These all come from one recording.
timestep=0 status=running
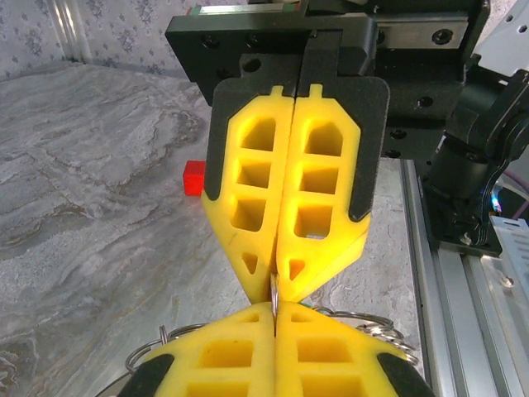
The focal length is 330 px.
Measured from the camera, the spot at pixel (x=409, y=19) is 0.098 meters away.
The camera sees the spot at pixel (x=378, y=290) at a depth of 0.288 meters.
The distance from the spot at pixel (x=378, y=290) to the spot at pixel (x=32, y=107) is 0.571 meters.
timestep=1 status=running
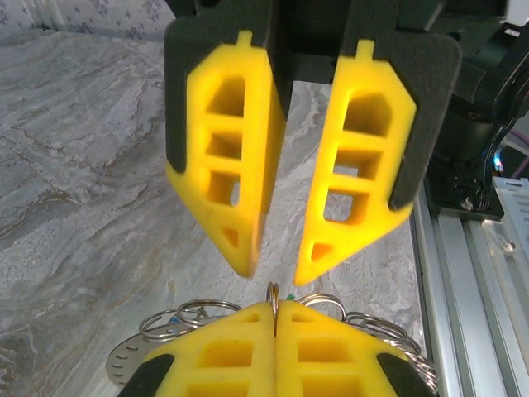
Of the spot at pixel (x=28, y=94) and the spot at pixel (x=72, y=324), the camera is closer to the spot at pixel (x=72, y=324).
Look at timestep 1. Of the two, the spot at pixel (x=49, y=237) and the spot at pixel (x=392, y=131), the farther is the spot at pixel (x=49, y=237).
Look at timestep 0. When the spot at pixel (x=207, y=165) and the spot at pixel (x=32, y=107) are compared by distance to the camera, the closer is the spot at pixel (x=207, y=165).
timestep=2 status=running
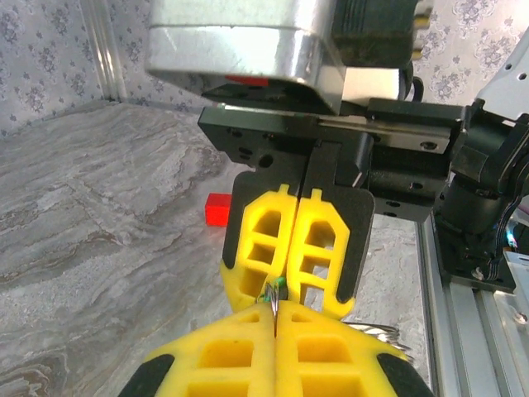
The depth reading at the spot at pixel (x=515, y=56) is 0.299 meters.
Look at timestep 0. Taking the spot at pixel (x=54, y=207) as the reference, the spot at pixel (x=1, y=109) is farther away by 0.159 meters.
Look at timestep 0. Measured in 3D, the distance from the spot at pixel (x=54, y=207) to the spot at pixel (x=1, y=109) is 0.289 meters.
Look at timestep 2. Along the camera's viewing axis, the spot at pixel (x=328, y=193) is 0.113 meters out.
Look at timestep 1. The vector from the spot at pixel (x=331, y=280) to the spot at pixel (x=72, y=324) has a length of 0.202 meters.
